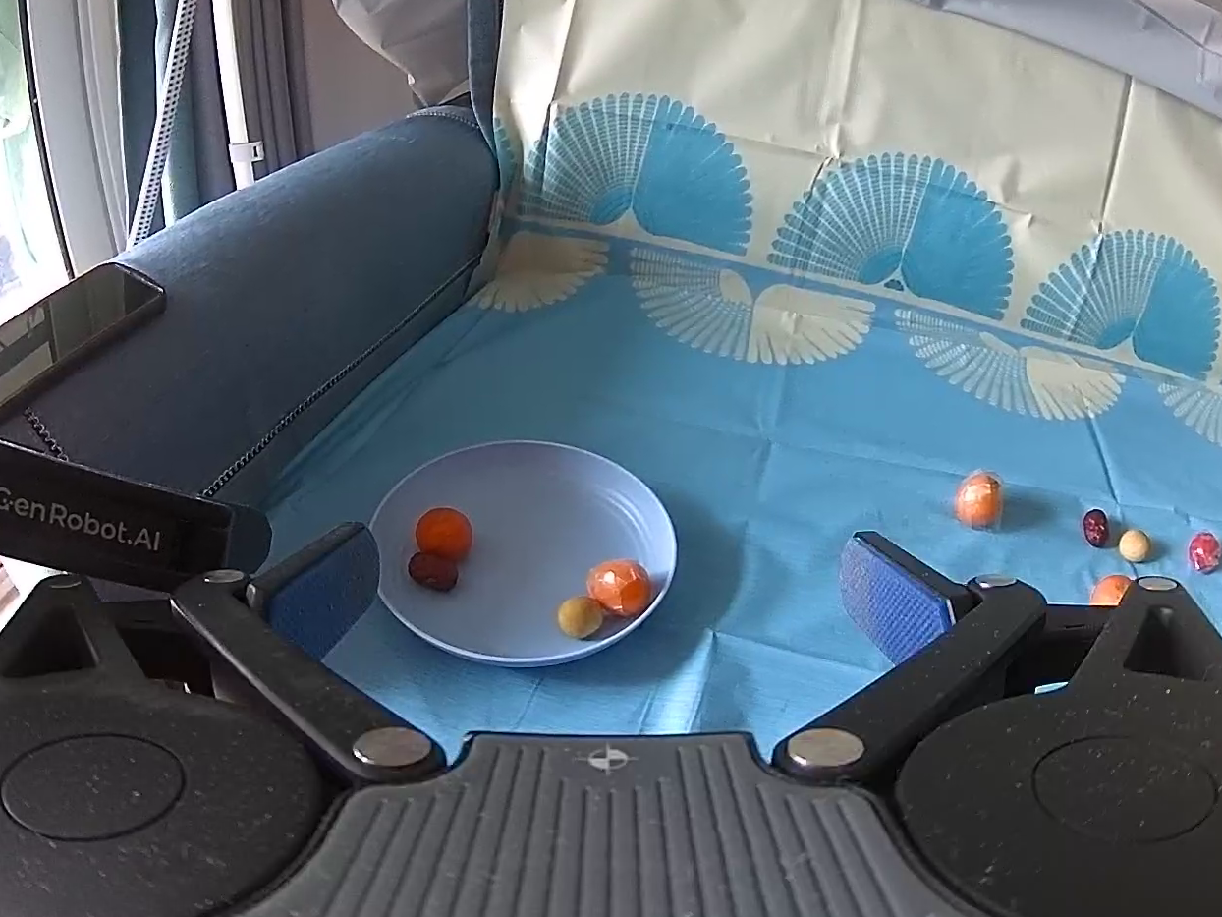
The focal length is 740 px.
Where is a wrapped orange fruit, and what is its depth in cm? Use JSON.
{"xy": [618, 587], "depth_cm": 41.8}
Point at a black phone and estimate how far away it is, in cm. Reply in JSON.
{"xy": [53, 338], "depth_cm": 36.1}
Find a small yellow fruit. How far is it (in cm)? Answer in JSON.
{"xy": [578, 616], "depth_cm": 41.0}
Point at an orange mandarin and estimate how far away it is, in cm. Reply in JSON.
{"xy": [444, 531], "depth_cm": 45.3}
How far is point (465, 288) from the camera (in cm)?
77.3
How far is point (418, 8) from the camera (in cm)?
80.0
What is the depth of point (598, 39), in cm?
75.5
